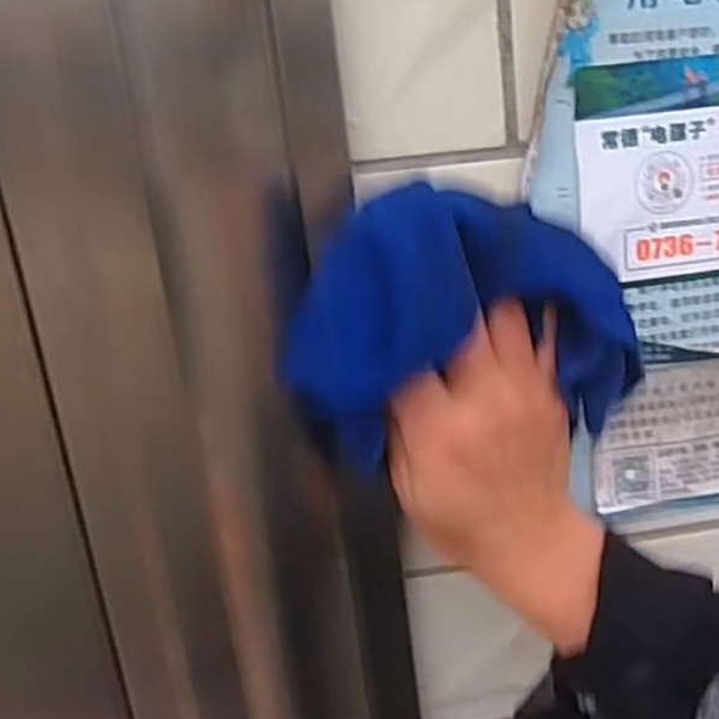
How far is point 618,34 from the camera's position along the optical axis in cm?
35.9

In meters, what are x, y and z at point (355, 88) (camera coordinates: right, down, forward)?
(0.000, -0.115, 0.357)

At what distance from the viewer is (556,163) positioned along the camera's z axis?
37.7cm

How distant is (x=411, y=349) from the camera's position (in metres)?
0.327

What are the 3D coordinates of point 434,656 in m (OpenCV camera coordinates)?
(0.043, 0.160, 0.463)

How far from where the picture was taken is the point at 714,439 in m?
0.423

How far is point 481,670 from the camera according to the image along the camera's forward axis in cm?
46.5

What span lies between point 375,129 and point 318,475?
0.513ft

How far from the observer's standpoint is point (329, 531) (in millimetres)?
404

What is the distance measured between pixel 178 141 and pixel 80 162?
1.59 inches

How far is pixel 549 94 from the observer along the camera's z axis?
365 mm

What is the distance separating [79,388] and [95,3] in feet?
0.516

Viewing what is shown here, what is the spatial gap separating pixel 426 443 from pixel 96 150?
17.6cm

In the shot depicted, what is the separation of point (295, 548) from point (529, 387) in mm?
134

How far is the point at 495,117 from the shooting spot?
370 millimetres

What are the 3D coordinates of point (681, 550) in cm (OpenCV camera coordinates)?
(17.6, 10.3, 44.2)

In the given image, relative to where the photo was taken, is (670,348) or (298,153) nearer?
(298,153)

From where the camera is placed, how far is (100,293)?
0.368m

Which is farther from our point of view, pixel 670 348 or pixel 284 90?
pixel 670 348

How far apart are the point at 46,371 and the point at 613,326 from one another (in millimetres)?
245
